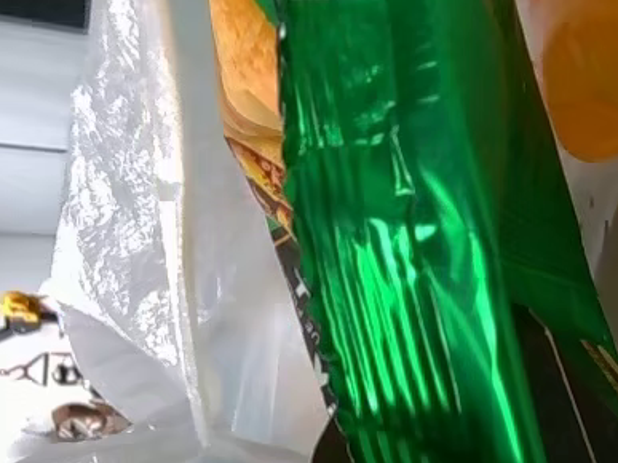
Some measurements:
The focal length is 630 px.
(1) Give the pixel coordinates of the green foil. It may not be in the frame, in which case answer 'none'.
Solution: (438, 350)
